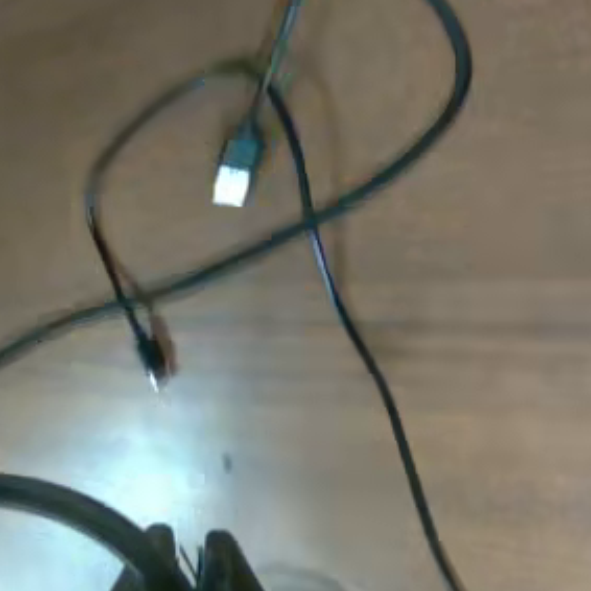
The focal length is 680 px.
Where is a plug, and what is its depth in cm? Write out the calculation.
Position in the image: (243, 149)
Edges: (222, 204), (254, 124)
Span in pixels = √((254 - 222)² + (204 - 124)²) = 86 px
Actual span ≈ 3.4 cm
Depth = focal length × actual span / span in pixels = 680 × 3.4 / 86 = 26.9 cm
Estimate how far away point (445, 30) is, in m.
0.212
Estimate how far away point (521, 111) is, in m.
0.206
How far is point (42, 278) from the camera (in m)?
0.350
